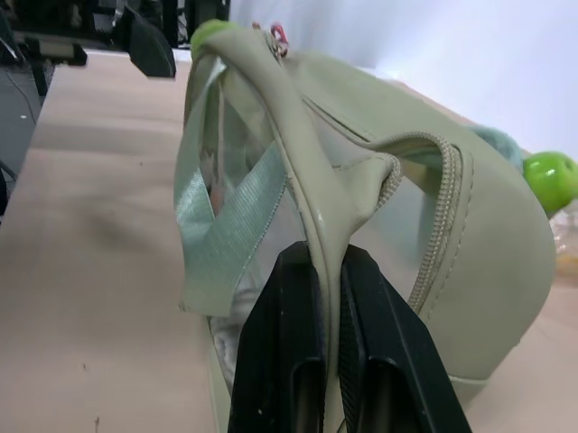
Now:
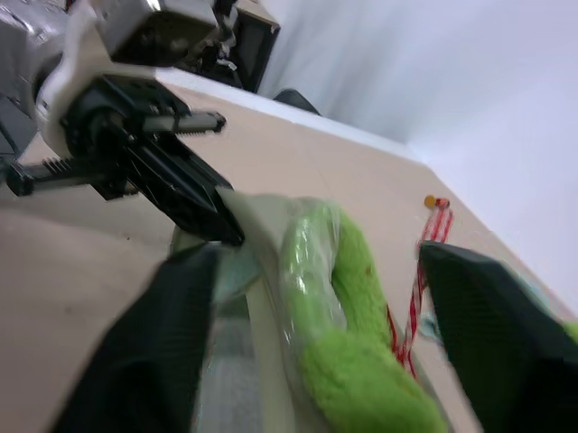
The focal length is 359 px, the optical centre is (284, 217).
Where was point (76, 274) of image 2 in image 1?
[110, 184]
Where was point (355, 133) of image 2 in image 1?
hidden
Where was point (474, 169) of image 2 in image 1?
[439, 66]
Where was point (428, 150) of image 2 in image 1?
[395, 64]
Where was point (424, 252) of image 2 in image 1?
on the gripper
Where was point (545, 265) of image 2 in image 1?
[519, 131]
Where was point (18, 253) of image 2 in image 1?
[61, 178]
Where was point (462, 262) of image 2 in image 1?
on the gripper
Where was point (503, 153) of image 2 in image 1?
[461, 43]
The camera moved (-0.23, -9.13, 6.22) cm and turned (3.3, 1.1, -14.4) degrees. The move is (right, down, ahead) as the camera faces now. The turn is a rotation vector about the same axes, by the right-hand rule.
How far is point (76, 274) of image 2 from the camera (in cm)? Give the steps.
Match in image 1: (110, 184)
Lens distortion: small
Without the rotation = (110, 184) rotated by (-3.3, -1.1, 14.4) degrees = (114, 161)
Parallax in y = 161 − 274 = -113 px
Pixels from centre = 161 − 217 = -56 px
Depth = (focal length × move down − pixels from centre × move ahead) ÷ parallax = (359 × (-9.13) − (-56) × 6.22) ÷ (-113) = (-3277.67 − (-348.32)) ÷ (-113) = -2929.35 ÷ (-113) = 25.9 cm
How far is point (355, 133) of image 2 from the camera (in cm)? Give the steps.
Match in image 1: hidden, so can't triangulate
Estimated depth ≈ 85.4 cm
